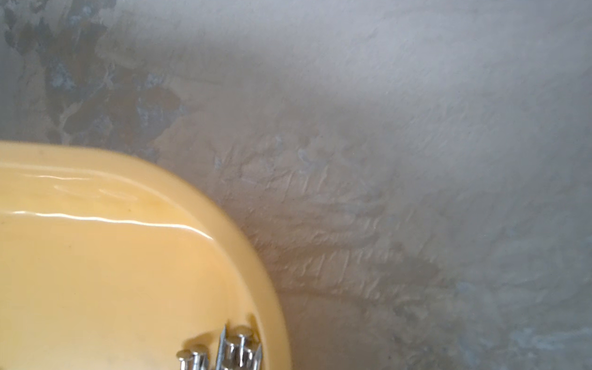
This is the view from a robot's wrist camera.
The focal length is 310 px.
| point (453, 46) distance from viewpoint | 114 millimeters |
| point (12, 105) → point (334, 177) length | 213 millimeters |
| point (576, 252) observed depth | 97 millimeters |
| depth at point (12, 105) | 195 millimeters |
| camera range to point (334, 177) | 122 millimeters |
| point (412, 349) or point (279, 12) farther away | Point (279, 12) |
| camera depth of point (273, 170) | 131 millimeters |
